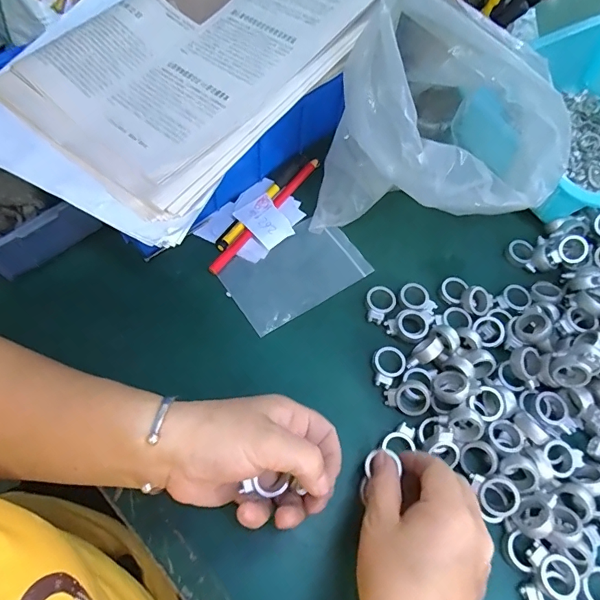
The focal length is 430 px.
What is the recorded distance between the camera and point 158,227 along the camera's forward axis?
29.2 centimetres

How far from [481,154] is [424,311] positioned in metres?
0.158

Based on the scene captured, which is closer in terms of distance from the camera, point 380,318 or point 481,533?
point 481,533

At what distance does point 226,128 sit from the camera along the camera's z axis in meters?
0.313

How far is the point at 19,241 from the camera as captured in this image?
0.339m

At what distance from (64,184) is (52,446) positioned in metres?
0.180

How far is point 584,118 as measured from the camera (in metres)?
0.502

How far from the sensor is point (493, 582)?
0.300 meters

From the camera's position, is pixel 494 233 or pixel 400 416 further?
pixel 494 233

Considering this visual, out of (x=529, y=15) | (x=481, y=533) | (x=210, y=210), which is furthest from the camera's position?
(x=529, y=15)

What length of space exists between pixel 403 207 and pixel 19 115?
1.139 feet

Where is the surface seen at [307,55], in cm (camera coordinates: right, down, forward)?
(0.6, -18.9, 33.3)

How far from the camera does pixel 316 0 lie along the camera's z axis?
34.6 centimetres

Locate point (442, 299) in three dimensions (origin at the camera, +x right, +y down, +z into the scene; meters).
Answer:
(0.128, 0.000, 0.389)

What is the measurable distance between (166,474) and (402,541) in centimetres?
13.7

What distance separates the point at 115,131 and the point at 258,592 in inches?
13.26

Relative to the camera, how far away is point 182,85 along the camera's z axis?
339mm

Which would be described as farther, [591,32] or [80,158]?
[591,32]

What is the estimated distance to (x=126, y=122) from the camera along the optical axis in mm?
326

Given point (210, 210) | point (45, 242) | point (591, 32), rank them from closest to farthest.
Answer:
1. point (45, 242)
2. point (210, 210)
3. point (591, 32)

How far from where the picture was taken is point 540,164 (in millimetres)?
334

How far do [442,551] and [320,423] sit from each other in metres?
0.099

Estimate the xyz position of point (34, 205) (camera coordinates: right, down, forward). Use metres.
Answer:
(-0.213, -0.076, 0.348)
